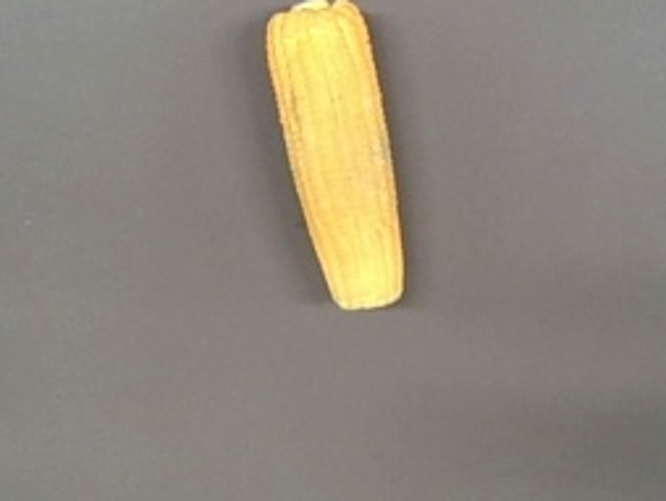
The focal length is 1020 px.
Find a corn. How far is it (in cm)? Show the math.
Position in the image: (323, 69)
Edge pixels: (308, 0), (370, 308)
Size in the image = √((370 - 308)² + (308 - 0)²) = 314 px
True size ≈ 15.4 cm
Distance = focal length · true size / size in the image = 1020 · 15.4 / 314 = 50.0 cm
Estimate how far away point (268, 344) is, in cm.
54.5
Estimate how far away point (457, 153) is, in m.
0.531
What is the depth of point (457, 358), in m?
0.550
